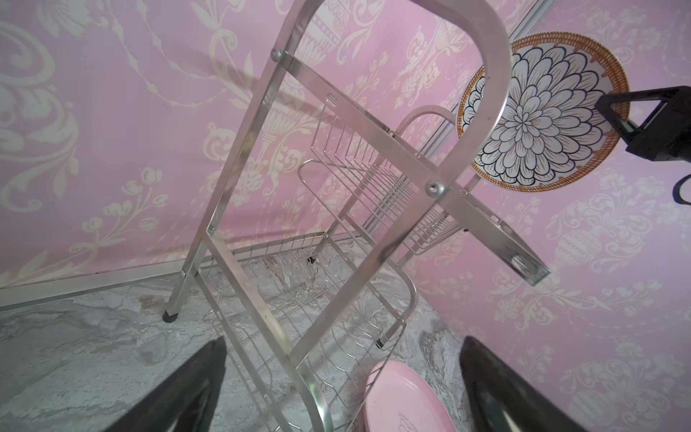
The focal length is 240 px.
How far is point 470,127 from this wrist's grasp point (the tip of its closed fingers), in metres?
0.127

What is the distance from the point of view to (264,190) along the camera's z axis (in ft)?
1.442

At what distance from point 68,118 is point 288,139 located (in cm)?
24.4

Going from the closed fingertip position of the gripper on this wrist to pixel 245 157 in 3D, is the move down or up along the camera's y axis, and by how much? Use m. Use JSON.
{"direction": "up", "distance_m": 0.098}

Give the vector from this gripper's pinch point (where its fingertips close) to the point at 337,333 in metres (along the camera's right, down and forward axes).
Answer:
(-0.010, 0.168, 0.374)

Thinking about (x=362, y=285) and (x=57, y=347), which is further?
(x=57, y=347)

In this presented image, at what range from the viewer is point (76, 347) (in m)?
0.248

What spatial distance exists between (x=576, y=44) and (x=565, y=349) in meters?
0.723

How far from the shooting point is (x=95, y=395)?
0.760 feet

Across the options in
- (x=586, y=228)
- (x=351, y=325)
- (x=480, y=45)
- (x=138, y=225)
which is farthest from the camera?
(x=586, y=228)

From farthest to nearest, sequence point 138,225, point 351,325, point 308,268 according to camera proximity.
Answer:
point 308,268 → point 351,325 → point 138,225

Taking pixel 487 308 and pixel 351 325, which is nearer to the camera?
pixel 351 325

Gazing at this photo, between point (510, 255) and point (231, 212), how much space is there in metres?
0.404

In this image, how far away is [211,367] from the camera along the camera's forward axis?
3.29 inches

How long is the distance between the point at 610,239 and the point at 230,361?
0.890m

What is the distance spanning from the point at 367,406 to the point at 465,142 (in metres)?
0.384

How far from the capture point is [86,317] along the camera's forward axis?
0.270 m

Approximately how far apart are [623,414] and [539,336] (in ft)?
0.710

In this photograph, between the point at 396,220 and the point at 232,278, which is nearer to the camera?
the point at 396,220

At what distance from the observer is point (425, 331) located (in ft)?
2.153

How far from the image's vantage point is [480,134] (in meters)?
0.135

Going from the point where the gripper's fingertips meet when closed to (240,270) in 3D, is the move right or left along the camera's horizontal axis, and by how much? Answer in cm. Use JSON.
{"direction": "left", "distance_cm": 10.3}

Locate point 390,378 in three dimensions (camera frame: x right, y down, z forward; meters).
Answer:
(0.090, 0.293, 0.454)

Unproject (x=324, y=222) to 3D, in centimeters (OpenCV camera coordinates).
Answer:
(-5.1, 2.9, 68.6)

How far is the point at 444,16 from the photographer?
137mm

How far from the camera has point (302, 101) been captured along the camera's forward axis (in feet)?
1.223

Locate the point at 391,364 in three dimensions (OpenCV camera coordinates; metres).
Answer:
(0.091, 0.270, 0.457)
